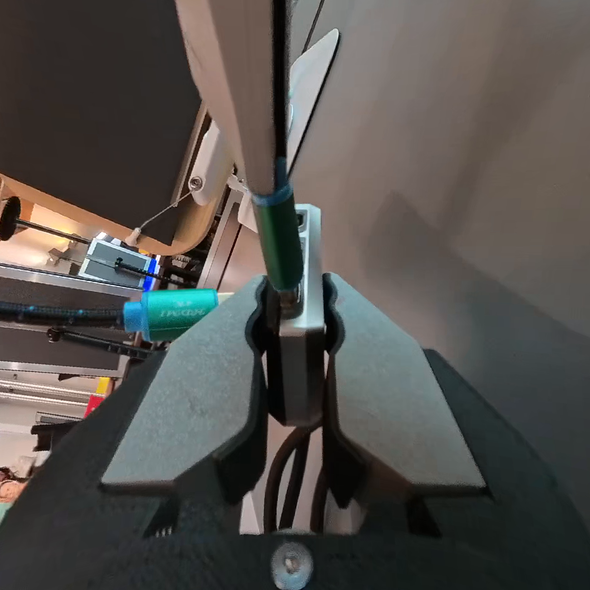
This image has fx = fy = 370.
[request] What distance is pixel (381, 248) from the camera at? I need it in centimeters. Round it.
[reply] Roughly 22 cm.
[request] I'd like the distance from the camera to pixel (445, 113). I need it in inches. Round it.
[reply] Pixel (445, 113) sits about 8 in away.
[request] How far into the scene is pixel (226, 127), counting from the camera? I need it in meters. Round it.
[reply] Pixel (226, 127) sits about 0.08 m away.
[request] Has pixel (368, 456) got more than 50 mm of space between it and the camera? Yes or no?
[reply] yes
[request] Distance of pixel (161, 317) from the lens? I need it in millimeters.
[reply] About 133 mm.
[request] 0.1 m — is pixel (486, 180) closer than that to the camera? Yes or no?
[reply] no
